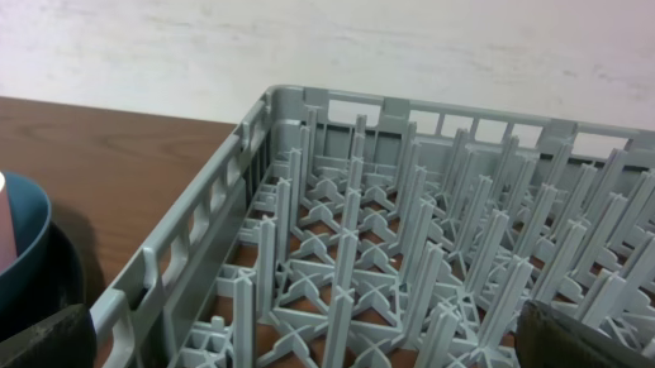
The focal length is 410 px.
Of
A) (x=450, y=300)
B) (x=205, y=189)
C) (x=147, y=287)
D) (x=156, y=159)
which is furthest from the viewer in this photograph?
(x=156, y=159)

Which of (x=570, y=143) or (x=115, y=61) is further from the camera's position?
(x=115, y=61)

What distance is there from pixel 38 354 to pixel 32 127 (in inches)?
23.71

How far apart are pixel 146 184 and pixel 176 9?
255 mm

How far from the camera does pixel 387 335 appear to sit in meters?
0.30

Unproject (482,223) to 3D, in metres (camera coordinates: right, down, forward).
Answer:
(0.154, 0.039, 0.419)

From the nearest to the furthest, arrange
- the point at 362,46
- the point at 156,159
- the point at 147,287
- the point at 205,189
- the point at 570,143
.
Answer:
the point at 147,287
the point at 205,189
the point at 570,143
the point at 156,159
the point at 362,46

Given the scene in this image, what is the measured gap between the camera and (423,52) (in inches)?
21.68

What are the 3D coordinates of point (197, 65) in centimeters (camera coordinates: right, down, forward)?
(-18.7, -17.0, 58.0)

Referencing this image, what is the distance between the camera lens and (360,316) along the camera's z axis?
0.32 m

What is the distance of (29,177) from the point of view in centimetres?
43.8

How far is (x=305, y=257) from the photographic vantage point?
370 mm

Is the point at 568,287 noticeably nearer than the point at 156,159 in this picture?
Yes

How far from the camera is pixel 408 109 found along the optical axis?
0.47 meters

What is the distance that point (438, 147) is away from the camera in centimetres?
49.2

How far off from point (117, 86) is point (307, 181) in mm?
354

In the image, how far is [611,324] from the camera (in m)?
0.31

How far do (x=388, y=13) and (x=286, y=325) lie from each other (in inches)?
16.32

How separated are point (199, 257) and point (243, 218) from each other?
0.11 metres

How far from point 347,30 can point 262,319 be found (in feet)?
1.30

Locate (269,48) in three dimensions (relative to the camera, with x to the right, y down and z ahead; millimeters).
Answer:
(-81, -186, 563)

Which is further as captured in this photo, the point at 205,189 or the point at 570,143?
the point at 570,143

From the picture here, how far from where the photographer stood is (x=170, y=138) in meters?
0.56
